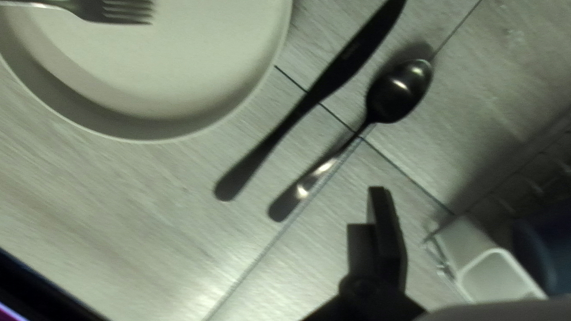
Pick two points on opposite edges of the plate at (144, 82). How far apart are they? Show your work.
Real span ≈ 22.0 cm
Edge pixels: (5, 62), (272, 62)
Apparent span = 272 - 5 = 267 px
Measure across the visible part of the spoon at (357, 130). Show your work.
Real span ≈ 19.5 cm
Edge pixels: (271, 217), (427, 61)
Apparent span = √((427 - 271)² + (217 - 61)²) = 221 px
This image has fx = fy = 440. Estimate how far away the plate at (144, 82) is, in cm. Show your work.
Distance = focal length · real span / apparent span = 440 · 22.0 / 267 = 36.3 cm
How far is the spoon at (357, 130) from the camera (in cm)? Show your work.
Distance = focal length · real span / apparent span = 440 · 19.5 / 221 = 38.8 cm
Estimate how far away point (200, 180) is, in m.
0.407
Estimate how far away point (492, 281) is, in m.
0.352
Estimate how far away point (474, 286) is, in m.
0.346
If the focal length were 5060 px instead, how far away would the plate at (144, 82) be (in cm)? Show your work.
Distance = focal length · real span / apparent span = 5060 · 22.0 / 267 = 416.9 cm
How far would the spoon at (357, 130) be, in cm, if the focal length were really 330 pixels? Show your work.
Distance = focal length · real span / apparent span = 330 · 19.5 / 221 = 29.1 cm
